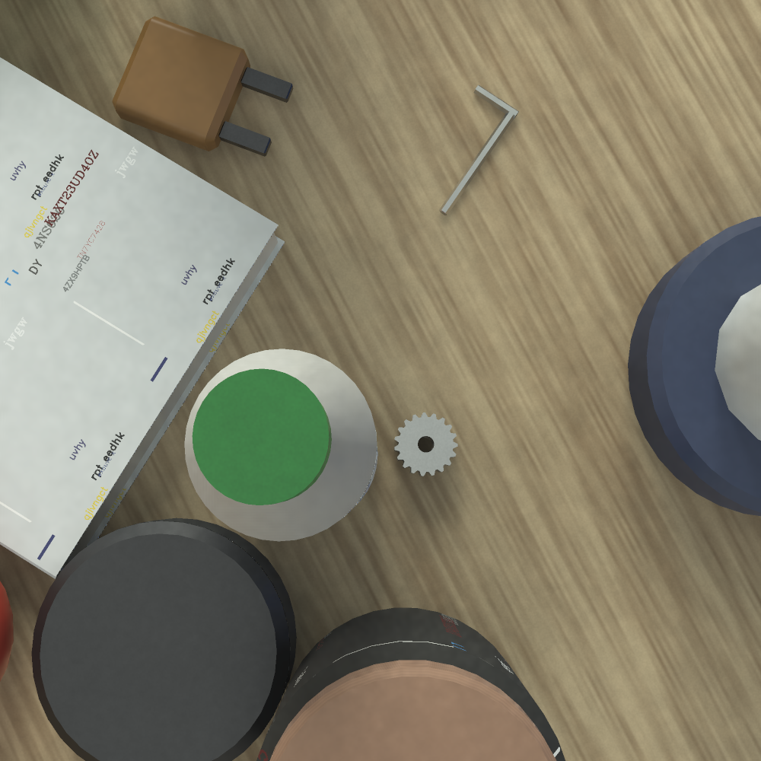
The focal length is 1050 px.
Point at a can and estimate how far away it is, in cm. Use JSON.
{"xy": [163, 644], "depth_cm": 34.1}
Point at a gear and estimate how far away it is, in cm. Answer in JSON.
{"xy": [435, 437], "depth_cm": 36.7}
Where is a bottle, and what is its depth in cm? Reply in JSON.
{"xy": [281, 445], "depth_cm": 23.0}
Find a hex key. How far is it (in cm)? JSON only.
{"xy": [485, 149], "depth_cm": 39.0}
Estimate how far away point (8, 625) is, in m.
0.346
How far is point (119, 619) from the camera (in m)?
0.342
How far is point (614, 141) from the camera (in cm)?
39.3
